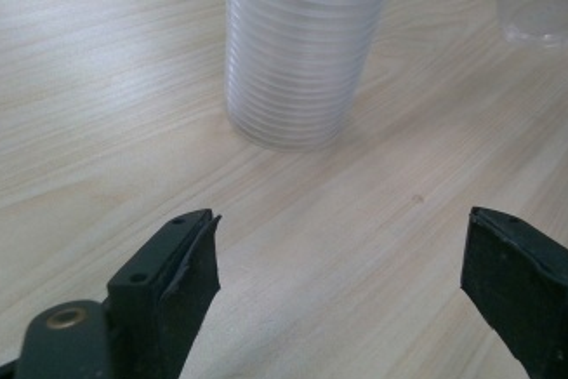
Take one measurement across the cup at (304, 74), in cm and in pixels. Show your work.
Real size ≈ 6.7 cm
Edges: (226, 74), (360, 74)
Apparent size = 360 - 226 = 134 px
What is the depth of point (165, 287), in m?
0.07
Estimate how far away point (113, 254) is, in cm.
15.6
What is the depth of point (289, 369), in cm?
14.2
